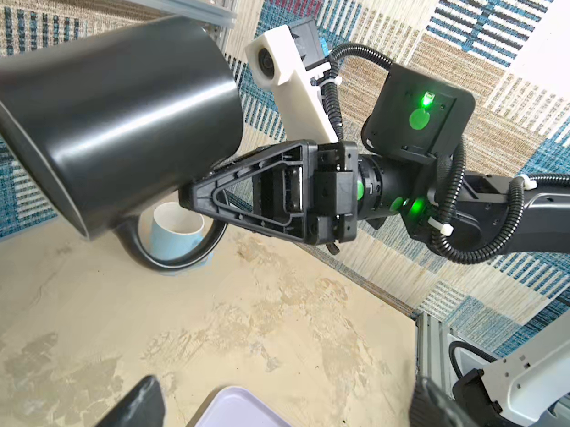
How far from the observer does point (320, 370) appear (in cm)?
51.7

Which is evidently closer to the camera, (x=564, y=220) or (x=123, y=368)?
(x=564, y=220)

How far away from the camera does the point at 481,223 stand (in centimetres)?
25.4

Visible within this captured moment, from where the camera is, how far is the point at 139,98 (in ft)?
0.426

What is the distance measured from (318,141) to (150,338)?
384 millimetres

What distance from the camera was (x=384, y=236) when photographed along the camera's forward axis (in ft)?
2.428

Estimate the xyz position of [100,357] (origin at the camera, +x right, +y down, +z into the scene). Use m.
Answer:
(-0.244, 0.178, 0.411)

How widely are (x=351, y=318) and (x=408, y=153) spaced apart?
474mm

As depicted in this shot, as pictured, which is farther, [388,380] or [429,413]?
[388,380]

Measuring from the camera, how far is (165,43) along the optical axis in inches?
5.62

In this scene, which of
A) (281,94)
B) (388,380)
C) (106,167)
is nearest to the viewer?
(106,167)

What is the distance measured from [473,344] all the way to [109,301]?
80.0 cm

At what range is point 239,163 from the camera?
0.596 ft

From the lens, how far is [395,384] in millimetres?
549

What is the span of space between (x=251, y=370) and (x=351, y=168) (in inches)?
14.98

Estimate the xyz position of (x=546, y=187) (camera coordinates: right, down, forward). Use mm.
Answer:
(230, -21, 265)

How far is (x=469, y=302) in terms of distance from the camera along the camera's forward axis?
70.9 centimetres

